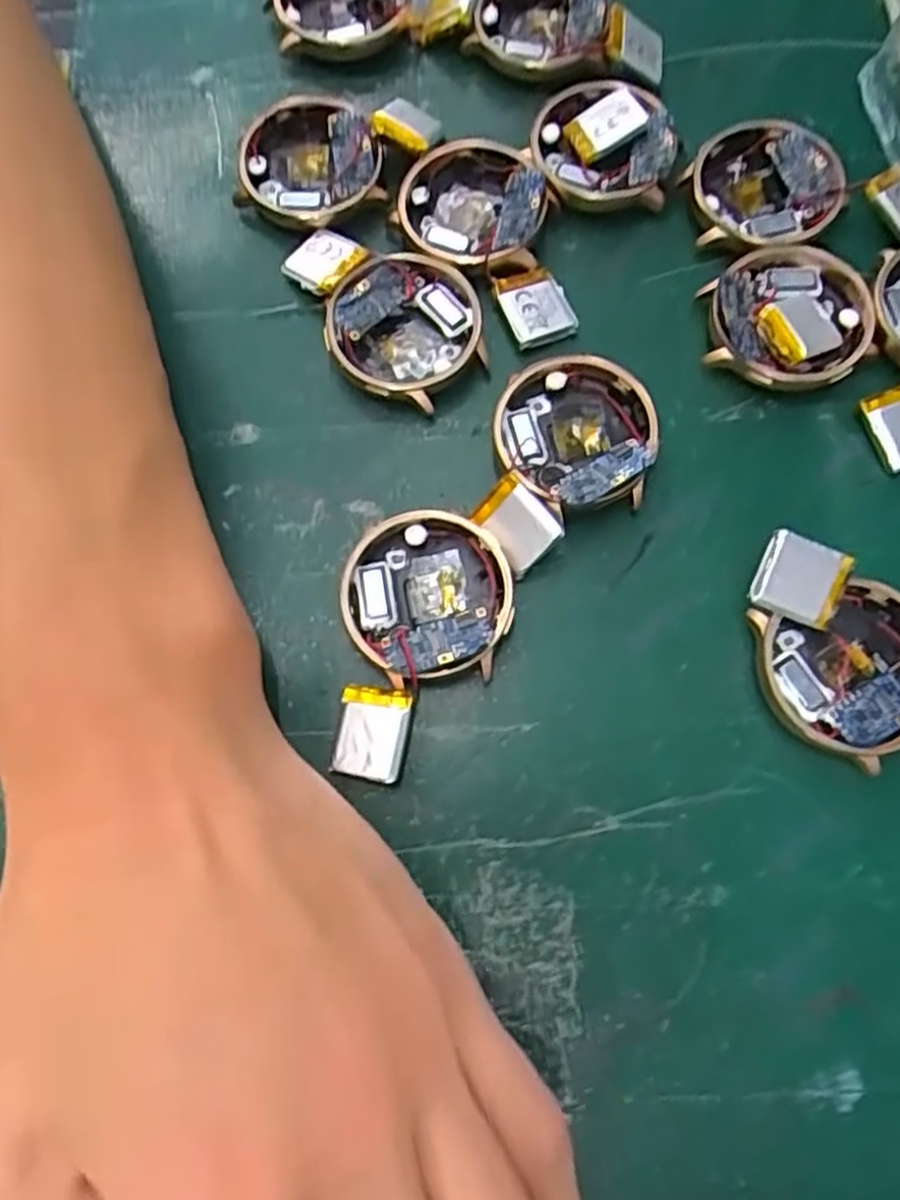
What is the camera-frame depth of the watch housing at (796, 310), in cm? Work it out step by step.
Edge pixels: (695, 297), (873, 297)
True size parallel to the image plane: about 5.1 cm
Size in the image = 873 - 695 = 178 px
Focal length: about 760 px
Distance = focal length * true size / size in the image = 760 * 5.1 / 178 = 21.8 cm
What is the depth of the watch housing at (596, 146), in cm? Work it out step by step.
Edge pixels: (530, 146), (679, 146)
True size parallel to the image plane: about 4.6 cm
Size in the image = 679 - 530 = 149 px
Distance = focal length * true size / size in the image = 760 * 4.6 / 149 = 23.5 cm
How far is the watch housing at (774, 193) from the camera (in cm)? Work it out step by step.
Edge pixels: (680, 181), (846, 181)
True size parallel to the image plane: about 5.1 cm
Size in the image = 846 - 680 = 166 px
Distance = focal length * true size / size in the image = 760 * 5.1 / 166 = 23.3 cm
